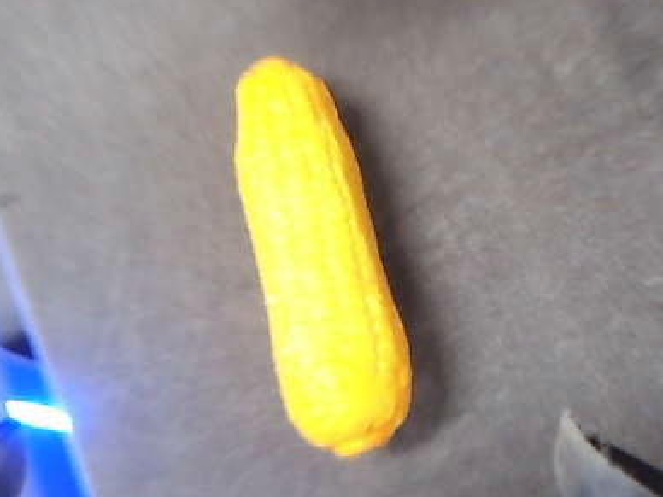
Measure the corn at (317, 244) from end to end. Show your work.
Real size ≈ 13.0 cm
Edges: (276, 59), (363, 453)
Size in pixels = √((363 - 276)² + (453 - 59)²) = 403 px
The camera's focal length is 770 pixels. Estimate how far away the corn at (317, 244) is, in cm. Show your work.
Distance = focal length × real size / size in pixels = 770 × 13.0 / 403 = 24.8 cm
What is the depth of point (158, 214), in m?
0.277
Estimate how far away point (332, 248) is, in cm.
23.2
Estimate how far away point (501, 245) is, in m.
0.257
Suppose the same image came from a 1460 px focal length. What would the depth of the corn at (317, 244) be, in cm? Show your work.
Distance = focal length × real size / size in pixels = 1460 × 13.0 / 403 = 47.1 cm
